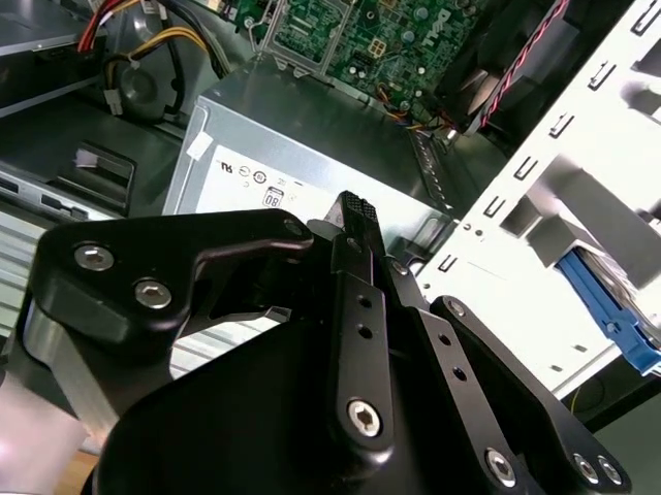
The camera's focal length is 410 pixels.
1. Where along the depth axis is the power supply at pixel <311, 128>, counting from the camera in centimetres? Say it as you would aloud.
twenty-two centimetres
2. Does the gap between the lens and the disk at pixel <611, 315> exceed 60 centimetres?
no
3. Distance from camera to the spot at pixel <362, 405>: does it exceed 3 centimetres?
yes
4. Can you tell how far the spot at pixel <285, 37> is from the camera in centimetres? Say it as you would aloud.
twenty-nine centimetres
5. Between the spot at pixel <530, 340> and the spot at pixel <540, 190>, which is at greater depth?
the spot at pixel <530, 340>
